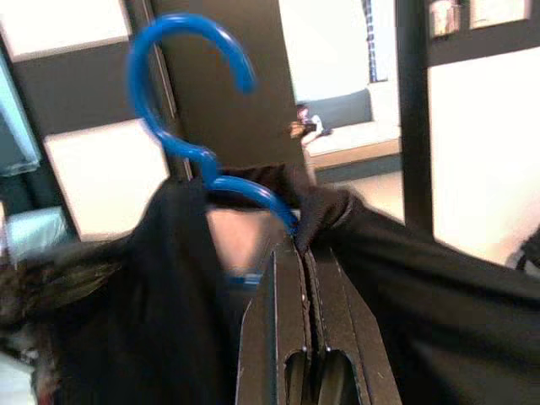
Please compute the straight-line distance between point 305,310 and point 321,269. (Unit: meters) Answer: Roughly 0.014 meters.
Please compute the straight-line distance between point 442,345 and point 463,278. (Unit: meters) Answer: Roughly 0.026 meters.
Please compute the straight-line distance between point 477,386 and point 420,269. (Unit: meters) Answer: Roughly 0.041 meters.
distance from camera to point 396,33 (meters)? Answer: Roughly 1.007 meters.
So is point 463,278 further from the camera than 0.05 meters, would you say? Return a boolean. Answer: True
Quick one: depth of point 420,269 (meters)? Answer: Roughly 0.105 meters.
